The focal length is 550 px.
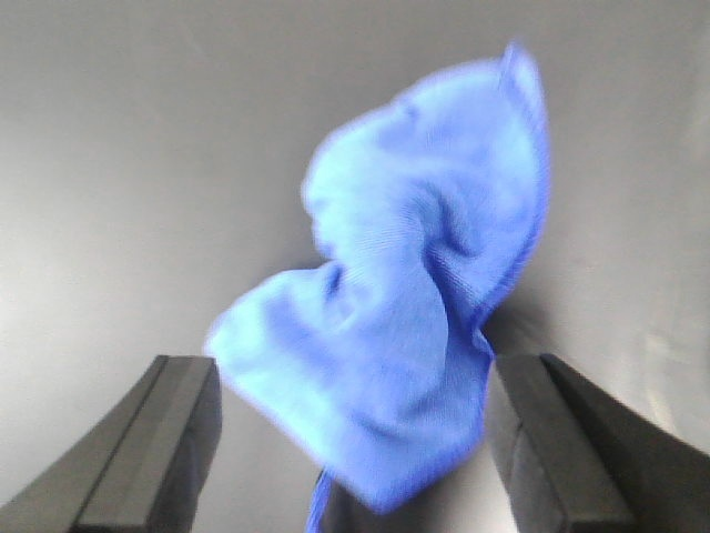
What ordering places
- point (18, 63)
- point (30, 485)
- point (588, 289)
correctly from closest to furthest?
1. point (30, 485)
2. point (588, 289)
3. point (18, 63)

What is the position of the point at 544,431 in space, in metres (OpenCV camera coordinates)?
(0.030, 0.029, 0.088)

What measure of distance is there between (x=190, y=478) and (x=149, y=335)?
185 millimetres

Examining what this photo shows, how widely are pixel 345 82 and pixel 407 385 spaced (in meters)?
0.138

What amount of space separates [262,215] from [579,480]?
0.654 feet

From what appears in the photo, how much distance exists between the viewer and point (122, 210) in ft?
0.895

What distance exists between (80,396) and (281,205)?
0.135m

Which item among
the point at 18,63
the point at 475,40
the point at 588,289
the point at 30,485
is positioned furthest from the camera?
the point at 18,63

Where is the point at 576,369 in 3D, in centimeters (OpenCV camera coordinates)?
(9.0, 4.9, 22.5)

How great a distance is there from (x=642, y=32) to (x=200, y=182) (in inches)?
8.06

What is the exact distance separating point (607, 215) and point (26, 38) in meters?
0.303

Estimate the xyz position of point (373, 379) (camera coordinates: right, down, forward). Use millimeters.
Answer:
(7, 52, 219)

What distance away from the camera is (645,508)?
0.228 ft

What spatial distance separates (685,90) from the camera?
8.78 inches

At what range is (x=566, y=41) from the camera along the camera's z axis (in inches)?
9.25

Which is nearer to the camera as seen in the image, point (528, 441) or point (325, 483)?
point (528, 441)

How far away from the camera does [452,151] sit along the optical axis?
232 mm

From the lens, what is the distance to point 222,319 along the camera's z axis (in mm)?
254

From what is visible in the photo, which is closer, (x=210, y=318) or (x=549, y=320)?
(x=549, y=320)

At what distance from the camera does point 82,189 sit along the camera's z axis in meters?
0.279

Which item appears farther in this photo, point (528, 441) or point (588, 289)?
point (588, 289)

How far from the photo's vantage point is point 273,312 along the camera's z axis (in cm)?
23.4

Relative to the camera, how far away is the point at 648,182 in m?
0.221
